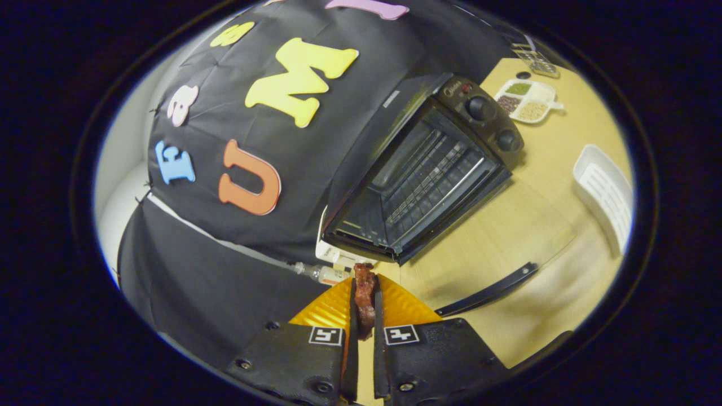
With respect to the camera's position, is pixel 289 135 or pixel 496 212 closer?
pixel 496 212

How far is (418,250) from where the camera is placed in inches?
12.20

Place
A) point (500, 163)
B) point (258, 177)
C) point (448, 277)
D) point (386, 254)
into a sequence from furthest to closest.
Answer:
1. point (258, 177)
2. point (386, 254)
3. point (448, 277)
4. point (500, 163)

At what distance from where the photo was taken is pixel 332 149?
54.0 centimetres

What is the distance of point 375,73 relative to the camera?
1.330ft

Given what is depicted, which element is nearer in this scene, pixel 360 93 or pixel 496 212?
pixel 496 212

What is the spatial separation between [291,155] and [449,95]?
523mm

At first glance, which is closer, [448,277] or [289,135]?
[448,277]

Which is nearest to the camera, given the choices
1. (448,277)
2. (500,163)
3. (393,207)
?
(500,163)

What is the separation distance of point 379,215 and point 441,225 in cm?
14.6

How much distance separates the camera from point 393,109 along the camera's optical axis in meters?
0.247

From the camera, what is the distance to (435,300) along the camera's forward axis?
0.821 feet

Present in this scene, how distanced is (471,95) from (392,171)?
333 mm

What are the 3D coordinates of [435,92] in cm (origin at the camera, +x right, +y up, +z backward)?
(7.8, 14.6, -15.4)

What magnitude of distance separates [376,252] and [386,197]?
0.637 ft

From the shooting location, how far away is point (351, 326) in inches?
2.72

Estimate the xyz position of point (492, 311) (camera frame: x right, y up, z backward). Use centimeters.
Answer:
(16.7, -16.0, -15.2)

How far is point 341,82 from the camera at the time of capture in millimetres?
423

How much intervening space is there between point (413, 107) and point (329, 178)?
1.475ft

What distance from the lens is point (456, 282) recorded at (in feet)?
0.781

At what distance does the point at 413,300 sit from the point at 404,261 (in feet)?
0.802

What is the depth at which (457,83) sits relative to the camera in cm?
13.9

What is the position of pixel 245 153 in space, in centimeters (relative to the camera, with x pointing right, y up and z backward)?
(-43.9, 22.0, -52.2)
